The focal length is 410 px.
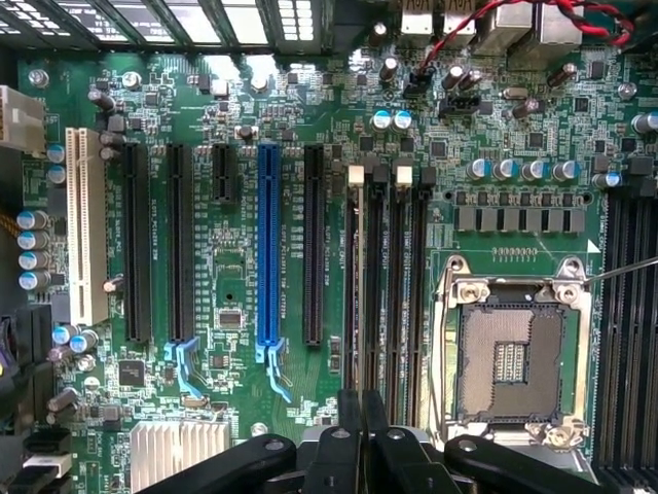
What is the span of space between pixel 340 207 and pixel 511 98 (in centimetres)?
9.4

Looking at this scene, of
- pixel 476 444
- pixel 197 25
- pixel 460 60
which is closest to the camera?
pixel 476 444

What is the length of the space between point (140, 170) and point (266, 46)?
79 millimetres

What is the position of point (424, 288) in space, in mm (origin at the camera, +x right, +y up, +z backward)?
(45, -17, -191)

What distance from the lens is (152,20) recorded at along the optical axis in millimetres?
159

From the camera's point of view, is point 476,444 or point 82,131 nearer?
point 476,444

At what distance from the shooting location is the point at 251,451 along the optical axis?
91mm

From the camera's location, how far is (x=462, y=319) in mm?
193

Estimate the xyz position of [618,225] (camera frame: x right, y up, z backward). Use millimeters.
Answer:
(136, 12, -188)

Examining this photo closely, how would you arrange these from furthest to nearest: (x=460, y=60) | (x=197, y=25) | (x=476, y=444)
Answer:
(x=460, y=60) → (x=197, y=25) → (x=476, y=444)

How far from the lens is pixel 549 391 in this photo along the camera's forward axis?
19.6cm

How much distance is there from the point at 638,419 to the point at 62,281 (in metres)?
0.29

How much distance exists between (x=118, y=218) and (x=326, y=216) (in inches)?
3.82

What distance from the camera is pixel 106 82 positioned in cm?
18.4

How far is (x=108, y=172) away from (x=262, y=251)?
8.0 cm

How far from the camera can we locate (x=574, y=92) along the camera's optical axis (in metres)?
0.19

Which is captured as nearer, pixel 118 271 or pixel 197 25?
pixel 197 25

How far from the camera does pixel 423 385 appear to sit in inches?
7.70

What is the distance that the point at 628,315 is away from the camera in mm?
195

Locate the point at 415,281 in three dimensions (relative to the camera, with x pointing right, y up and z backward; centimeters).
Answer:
(4.1, -1.4, -19.2)

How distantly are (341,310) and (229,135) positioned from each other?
9.7cm

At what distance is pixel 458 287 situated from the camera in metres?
0.19

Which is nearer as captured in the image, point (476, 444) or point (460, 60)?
point (476, 444)
